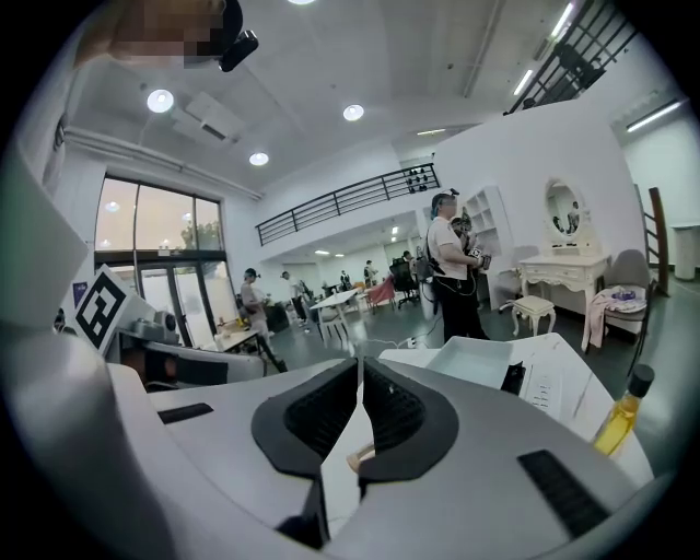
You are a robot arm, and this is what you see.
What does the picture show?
A wide-angle view past a gripper's black jaws into a white-walled room with people, tables and a vanity.
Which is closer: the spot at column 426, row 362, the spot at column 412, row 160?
The spot at column 426, row 362.
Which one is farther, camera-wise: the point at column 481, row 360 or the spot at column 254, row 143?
The spot at column 254, row 143.
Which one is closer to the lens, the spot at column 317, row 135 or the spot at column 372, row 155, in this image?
The spot at column 317, row 135.
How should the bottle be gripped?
Gently around its body, keeping it upright.
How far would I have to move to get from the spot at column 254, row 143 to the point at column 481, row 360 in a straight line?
About 5.60 m.
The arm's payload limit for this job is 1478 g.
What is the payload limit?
The payload limit is 1478 g.
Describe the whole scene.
A gripper with black jaws is held over a white surface in a large, bright room with white walls and a railed upper level. Several people stand around the room, some near tables, and a white vanity with an oval mirror is on the right. Tall windows and glass doors are on the left.
